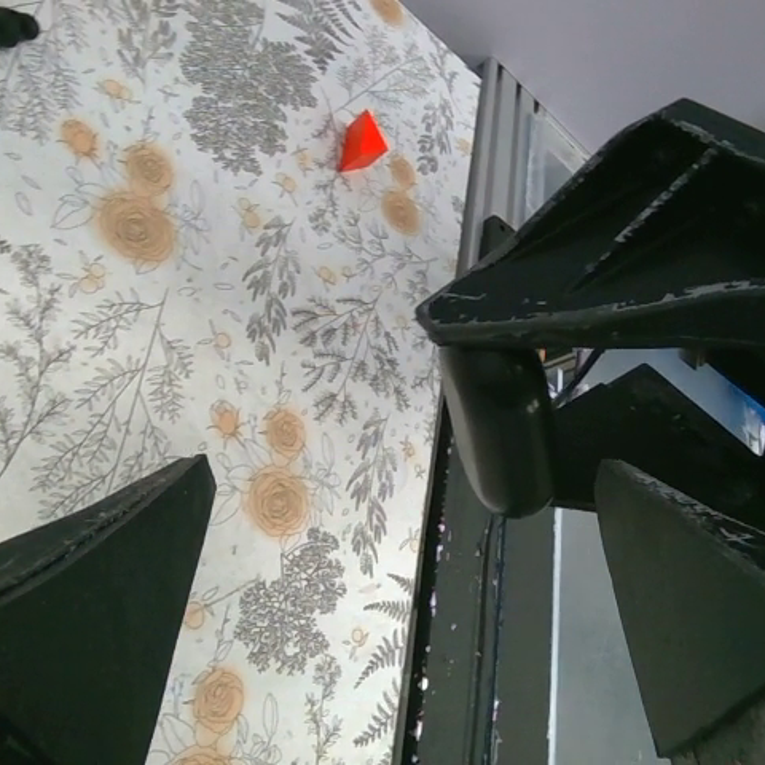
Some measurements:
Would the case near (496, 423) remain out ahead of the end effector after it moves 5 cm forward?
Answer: Nope.
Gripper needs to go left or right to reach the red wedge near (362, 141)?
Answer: I'd say left.
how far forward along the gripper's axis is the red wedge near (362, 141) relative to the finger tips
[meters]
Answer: I'd say 0.378 m.
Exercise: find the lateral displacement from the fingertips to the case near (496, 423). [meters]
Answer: It's 0.024 m right.
